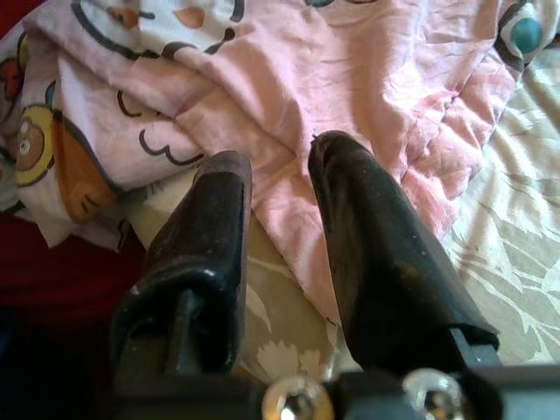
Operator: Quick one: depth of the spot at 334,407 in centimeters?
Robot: around 5.5 centimeters
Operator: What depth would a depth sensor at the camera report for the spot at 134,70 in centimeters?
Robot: around 31.1 centimeters
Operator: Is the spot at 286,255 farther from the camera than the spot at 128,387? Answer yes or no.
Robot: yes
